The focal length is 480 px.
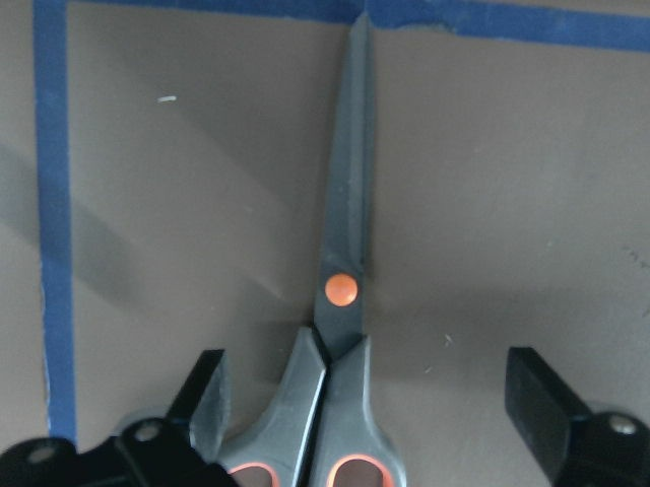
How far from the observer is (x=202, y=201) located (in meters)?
0.148

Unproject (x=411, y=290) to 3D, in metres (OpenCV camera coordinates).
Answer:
(0.026, 0.016, 0.154)

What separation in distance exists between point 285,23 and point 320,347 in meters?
0.099

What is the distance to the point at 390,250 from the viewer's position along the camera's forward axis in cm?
15.2

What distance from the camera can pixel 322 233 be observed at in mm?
146

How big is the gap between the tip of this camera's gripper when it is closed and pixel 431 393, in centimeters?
2.5

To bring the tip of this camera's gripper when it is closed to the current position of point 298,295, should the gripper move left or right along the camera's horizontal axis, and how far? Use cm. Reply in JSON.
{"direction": "left", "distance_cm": 2.3}

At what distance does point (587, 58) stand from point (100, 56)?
145 mm

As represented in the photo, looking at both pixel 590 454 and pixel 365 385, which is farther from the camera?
pixel 365 385

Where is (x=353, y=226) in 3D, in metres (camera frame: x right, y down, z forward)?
(0.006, -0.005, 0.146)

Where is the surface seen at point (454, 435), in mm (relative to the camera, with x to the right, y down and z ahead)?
(42, 67, 165)

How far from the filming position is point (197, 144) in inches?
5.70

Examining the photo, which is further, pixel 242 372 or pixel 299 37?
pixel 242 372

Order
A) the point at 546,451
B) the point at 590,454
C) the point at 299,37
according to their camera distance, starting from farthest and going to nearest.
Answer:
the point at 299,37 > the point at 546,451 > the point at 590,454

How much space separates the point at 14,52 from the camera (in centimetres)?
13.9

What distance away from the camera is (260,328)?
156 millimetres

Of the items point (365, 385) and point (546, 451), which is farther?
point (365, 385)

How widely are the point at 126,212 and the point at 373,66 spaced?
3.47 inches

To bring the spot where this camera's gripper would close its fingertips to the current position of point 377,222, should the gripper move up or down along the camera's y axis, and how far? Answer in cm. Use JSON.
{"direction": "up", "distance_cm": 4.5}

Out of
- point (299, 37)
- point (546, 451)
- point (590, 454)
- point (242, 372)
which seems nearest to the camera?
point (590, 454)

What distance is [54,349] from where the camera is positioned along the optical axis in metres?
0.157

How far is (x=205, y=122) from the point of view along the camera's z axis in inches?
5.65

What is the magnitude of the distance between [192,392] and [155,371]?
0.047 m

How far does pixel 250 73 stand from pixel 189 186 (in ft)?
0.128

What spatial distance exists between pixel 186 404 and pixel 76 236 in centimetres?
7.2

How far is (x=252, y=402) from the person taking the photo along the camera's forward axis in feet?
0.529

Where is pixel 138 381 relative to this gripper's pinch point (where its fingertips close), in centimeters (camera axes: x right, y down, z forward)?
(-7.7, 0.8, 0.0)
